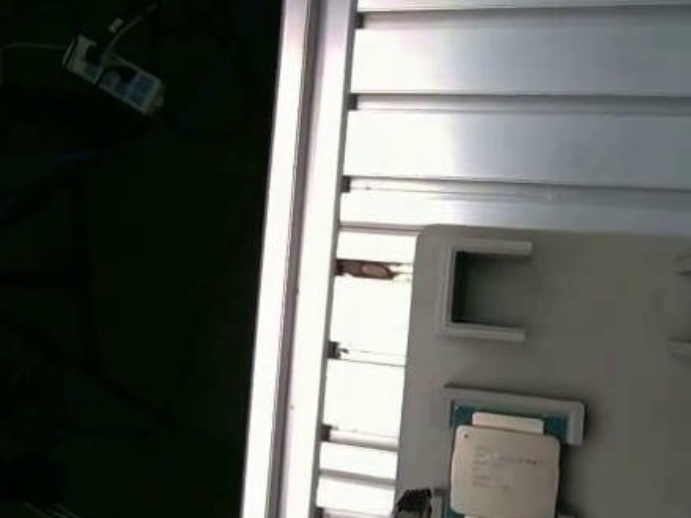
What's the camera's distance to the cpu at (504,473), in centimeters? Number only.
25.6
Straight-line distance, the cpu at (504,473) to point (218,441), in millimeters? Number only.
917
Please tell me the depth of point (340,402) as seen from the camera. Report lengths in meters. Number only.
0.289
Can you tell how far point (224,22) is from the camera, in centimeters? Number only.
113.2
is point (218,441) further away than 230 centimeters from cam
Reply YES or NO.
NO
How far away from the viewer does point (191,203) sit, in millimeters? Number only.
1126
